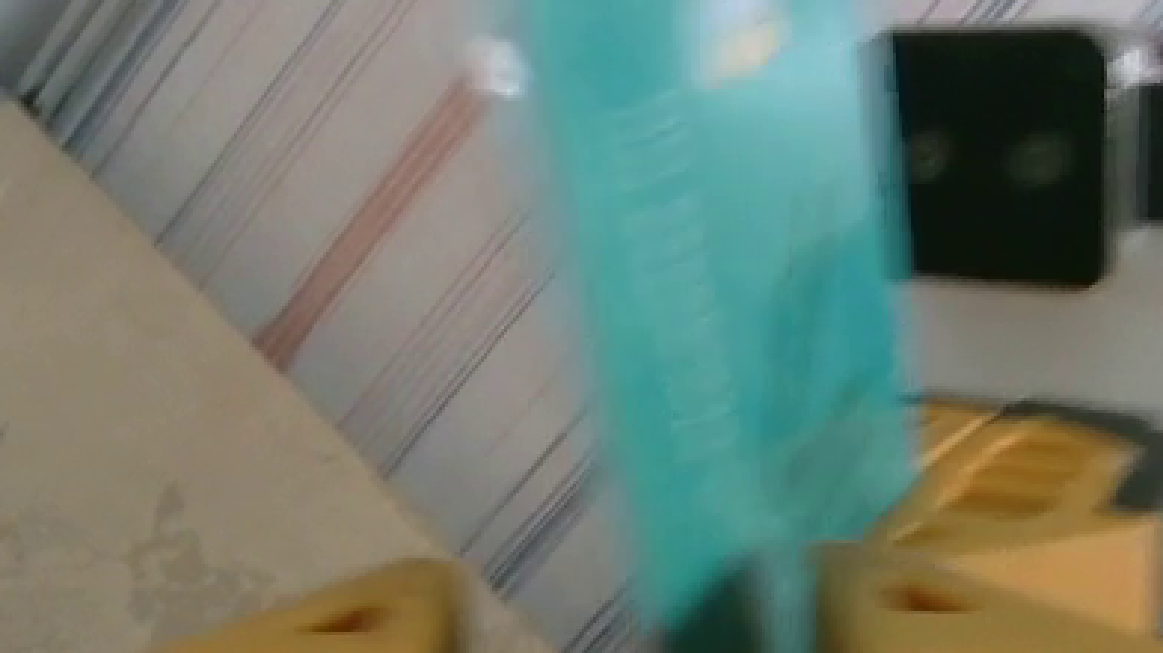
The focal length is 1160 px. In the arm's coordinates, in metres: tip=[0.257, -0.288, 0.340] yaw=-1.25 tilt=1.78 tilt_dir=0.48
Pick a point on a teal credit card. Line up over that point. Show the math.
Teal credit card: at (707, 72)
Spot straight below the gripper: (624, 598)
Error right in the picture ~ -0.021 m (measured in the arm's xy plane; from this camera angle, the point appears right of the landing spot)
Error up in the picture ~ -0.004 m
Picture right, in the arm's axes = (cos(yaw), sin(yaw)) = (cos(-1.25), sin(-1.25)) = (0.315, -0.949)
Picture up, in the arm's axes = (-sin(yaw), cos(yaw)) = (0.949, 0.315)
Move = error right * picture right + error up * picture up = -0.021 * (0.315, -0.949) + (-0.004) * (0.949, 0.315) = (-0.010, 0.019) m
New position = tip + move = (0.257, -0.288) + (-0.010, 0.019) = (0.247, -0.269) m
Distance to move = sqrt((-0.010)**2 + 0.019**2) = 0.021 m
Lined up already (within 0.02 m)? 0.021 >= 0.02, so no
